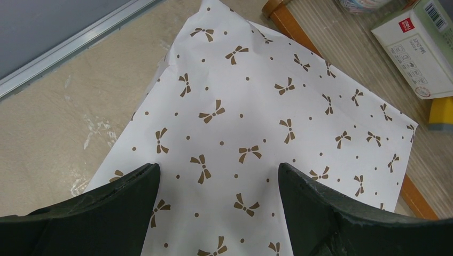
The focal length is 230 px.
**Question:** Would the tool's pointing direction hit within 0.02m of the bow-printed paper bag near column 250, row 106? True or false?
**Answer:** False

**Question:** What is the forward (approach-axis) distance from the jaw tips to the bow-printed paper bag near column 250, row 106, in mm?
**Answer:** About 31mm along the axis.

